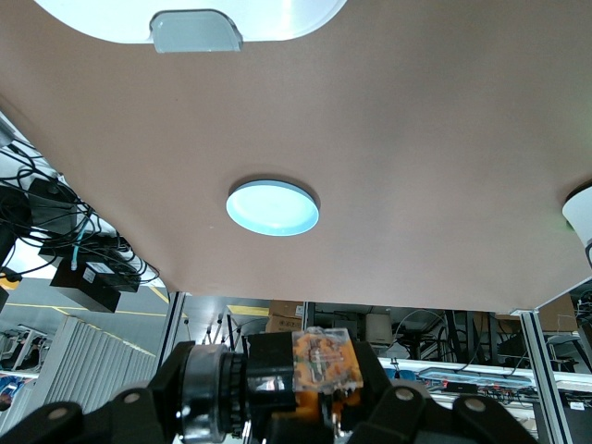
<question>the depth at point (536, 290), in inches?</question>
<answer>The depth is 38.3 in.</answer>
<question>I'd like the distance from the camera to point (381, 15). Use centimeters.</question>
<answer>Its depth is about 38.3 cm.</answer>
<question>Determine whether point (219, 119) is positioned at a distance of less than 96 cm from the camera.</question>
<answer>Yes.</answer>
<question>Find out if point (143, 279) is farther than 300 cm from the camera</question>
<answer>No.</answer>
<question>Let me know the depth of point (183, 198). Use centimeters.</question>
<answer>72.0 cm from the camera.</answer>
